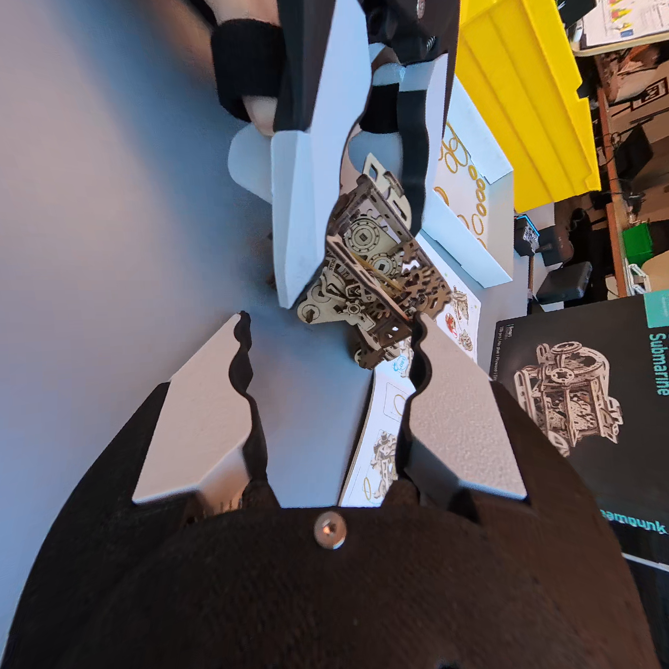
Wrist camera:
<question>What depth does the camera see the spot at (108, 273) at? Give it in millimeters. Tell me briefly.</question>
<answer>Maybe 125 mm.</answer>
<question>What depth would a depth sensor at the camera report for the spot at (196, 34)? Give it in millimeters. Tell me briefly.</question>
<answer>Roughly 167 mm from the viewpoint.</answer>
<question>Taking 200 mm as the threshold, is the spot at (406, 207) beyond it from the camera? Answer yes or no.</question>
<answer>No.</answer>
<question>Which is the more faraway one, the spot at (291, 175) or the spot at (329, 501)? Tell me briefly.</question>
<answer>Farther: the spot at (329, 501)</answer>
